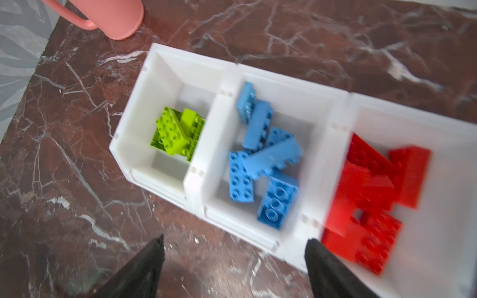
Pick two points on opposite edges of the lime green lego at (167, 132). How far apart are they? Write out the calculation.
True size ≈ 3.3 cm
Edge pixels: (160, 137), (180, 125)
Apparent size = √((180 - 160)² + (137 - 125)²) = 23 px
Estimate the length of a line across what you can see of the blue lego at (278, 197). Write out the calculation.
True size ≈ 6.6 cm
Edge pixels: (268, 225), (287, 175)
Apparent size = √((287 - 268)² + (225 - 175)²) = 53 px
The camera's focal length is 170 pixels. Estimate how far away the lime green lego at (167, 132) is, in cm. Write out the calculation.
Distance = focal length · true size / apparent size = 170 · 3.3 / 23 = 24.4 cm
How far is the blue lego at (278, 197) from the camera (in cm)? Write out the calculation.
Distance = focal length · true size / apparent size = 170 · 6.6 / 53 = 21.2 cm
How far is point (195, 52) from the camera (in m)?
0.30
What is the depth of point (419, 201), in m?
0.18
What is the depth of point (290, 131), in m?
0.24
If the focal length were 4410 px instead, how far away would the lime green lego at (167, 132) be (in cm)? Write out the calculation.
Distance = focal length · true size / apparent size = 4410 · 3.3 / 23 = 632.7 cm
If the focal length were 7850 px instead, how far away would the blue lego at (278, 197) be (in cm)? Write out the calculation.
Distance = focal length · true size / apparent size = 7850 · 6.6 / 53 = 977.5 cm
